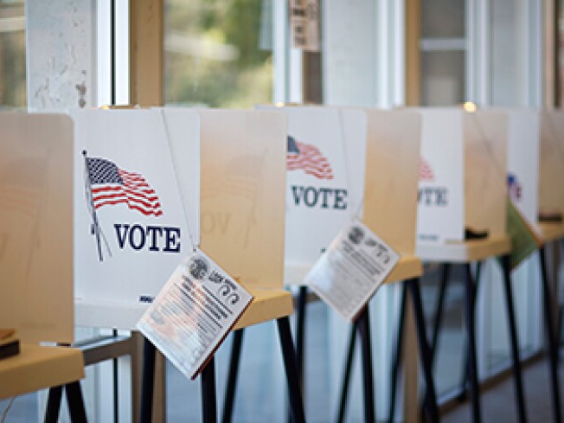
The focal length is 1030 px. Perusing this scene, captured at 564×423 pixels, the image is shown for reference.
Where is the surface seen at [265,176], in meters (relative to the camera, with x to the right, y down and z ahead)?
(-0.03, -0.07, 2.03)

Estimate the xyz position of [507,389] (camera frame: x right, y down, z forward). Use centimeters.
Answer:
(102, 81, 464)

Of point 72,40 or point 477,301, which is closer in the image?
point 72,40

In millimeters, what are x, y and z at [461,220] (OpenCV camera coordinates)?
(537, 26, 3057)

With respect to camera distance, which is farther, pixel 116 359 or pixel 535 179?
pixel 535 179

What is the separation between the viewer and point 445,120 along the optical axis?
3043mm

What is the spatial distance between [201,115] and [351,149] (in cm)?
54

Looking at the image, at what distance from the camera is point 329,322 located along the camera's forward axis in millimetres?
3619

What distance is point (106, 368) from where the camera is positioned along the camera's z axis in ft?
8.14

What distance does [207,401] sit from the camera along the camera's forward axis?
180 cm

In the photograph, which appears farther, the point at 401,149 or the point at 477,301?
the point at 477,301

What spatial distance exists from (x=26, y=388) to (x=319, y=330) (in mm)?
2194

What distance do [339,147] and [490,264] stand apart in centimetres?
261

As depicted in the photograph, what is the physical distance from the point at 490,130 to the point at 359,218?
0.97m

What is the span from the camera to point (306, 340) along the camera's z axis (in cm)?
352

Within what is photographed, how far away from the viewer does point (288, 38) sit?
324cm

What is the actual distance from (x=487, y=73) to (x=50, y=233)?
351cm

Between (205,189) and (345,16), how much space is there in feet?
5.98

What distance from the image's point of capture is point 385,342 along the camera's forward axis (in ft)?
12.7

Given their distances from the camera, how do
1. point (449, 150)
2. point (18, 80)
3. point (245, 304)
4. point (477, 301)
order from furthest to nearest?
1. point (477, 301)
2. point (449, 150)
3. point (18, 80)
4. point (245, 304)

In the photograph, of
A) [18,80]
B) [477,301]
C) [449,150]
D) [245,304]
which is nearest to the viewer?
[245,304]

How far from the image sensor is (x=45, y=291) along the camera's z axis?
165cm

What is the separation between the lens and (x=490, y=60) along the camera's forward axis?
485cm
